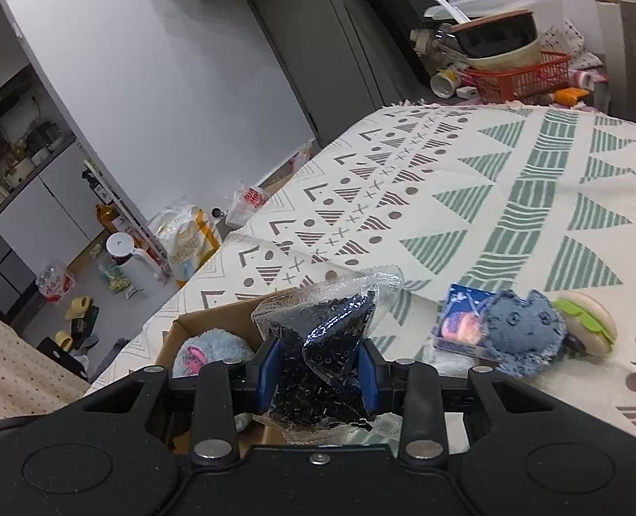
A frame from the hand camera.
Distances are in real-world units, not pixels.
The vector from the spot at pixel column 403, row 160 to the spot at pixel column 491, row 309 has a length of 35.2 cm.
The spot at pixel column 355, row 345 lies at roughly 13.1 cm from the camera.
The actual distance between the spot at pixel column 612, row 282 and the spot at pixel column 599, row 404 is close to 11.5 cm.
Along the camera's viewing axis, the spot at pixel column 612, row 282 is 23.7 cm out.
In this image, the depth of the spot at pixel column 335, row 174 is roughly 57.9 cm.
